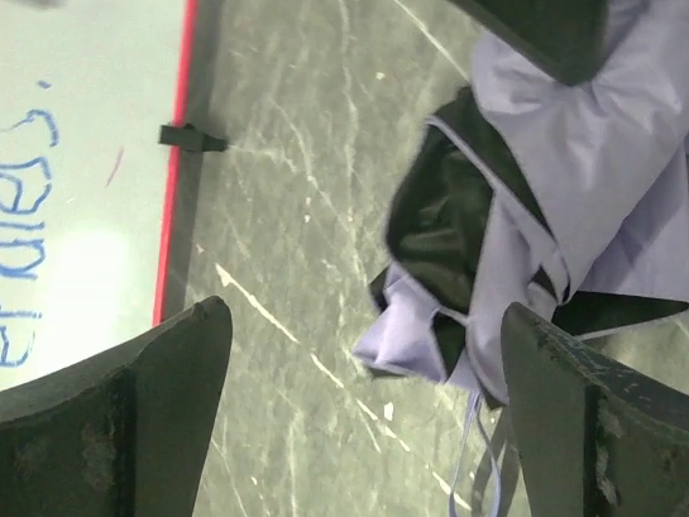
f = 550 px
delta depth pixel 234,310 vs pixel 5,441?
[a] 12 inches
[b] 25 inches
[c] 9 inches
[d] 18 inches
[a]
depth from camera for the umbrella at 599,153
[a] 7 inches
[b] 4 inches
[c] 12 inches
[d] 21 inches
[a]
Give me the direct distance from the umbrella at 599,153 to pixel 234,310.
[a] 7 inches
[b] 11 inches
[b]
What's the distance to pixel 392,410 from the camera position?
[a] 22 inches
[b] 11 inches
[b]
